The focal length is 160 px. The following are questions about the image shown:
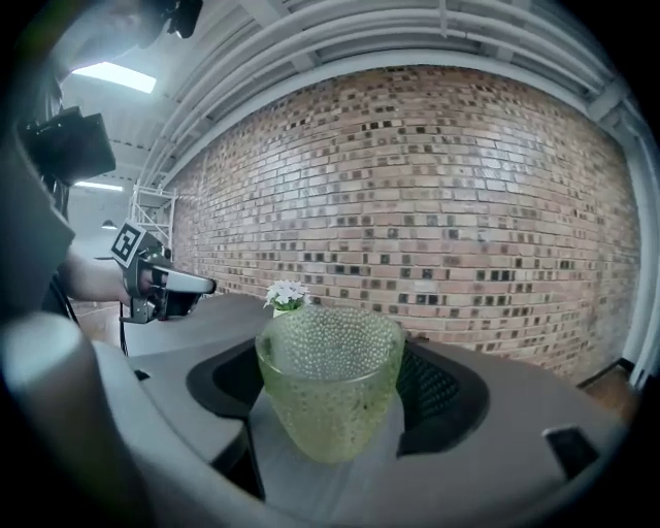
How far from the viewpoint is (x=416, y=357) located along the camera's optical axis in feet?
0.20

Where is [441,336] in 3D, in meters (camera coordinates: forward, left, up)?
(0.611, -0.540, -0.369)

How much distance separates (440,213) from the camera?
599mm

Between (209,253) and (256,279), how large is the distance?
26.94 inches

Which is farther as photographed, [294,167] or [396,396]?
[294,167]

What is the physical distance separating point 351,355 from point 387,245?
0.67 metres

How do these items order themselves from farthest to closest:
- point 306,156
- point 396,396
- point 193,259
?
point 193,259 > point 306,156 > point 396,396

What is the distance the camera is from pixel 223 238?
3.757 feet

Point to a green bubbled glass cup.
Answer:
[330, 387]

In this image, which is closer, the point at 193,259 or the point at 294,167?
the point at 294,167

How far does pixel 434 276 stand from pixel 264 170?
1210 mm

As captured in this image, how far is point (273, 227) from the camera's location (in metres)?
0.93

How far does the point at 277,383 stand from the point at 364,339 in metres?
0.06

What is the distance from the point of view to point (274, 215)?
3.035 ft

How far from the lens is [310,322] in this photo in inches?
3.82

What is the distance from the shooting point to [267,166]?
0.94 meters

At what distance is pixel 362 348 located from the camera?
0.296ft

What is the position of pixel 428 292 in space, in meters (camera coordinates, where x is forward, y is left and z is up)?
(0.635, -0.451, -0.147)
